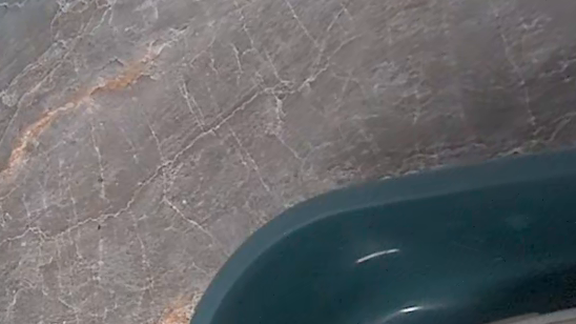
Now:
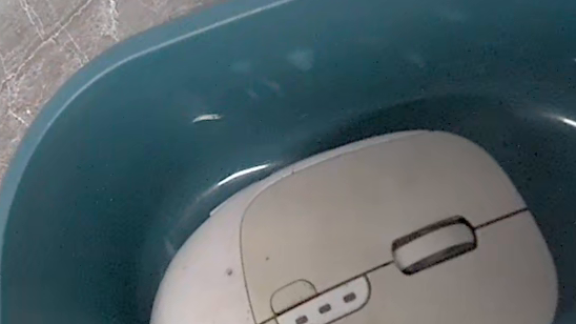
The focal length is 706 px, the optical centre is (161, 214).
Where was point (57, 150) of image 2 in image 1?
[250, 288]
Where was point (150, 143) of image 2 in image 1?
[337, 279]
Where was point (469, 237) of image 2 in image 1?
out of view
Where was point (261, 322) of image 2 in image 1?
out of view
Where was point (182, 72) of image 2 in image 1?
[390, 225]
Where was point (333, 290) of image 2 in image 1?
out of view
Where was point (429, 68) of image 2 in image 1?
out of view
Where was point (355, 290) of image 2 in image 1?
out of view
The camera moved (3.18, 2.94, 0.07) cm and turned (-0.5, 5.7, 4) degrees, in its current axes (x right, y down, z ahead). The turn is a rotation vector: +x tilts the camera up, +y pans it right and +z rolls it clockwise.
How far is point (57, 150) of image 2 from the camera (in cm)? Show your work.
Same point in image 1: (250, 288)
Lens distortion: small
With the camera's turn undone = (250, 288) rotated by (0.5, -5.7, -4) degrees = (184, 277)
Parallax in x = 184 - 57 = 127 px
Pixels from centre = 184 - 161 = 23 px
Depth = (focal length · move right - pixels from centre · move ahead) / parallax = (706 · 3.18 - 23 · 0.07) / 127 = (2245.08 - 1.61) / 127 = 2243.47 / 127 = 17.7 cm
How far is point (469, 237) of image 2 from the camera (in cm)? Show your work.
Same point in image 1: out of view, so can't triangulate
Depth ≈ 15.9 cm
